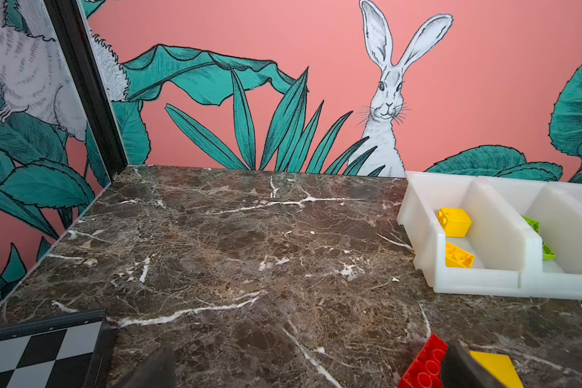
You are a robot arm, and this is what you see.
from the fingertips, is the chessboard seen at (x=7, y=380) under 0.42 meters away yes
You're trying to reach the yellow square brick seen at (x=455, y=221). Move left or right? Confirmed: right.
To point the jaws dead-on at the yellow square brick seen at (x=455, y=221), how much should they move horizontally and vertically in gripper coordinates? The gripper should go 0.236 meters right and 0.129 meters down.
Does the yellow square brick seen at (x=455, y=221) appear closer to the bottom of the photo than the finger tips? No.
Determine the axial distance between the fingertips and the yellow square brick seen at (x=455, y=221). Estimated 0.312 meters.
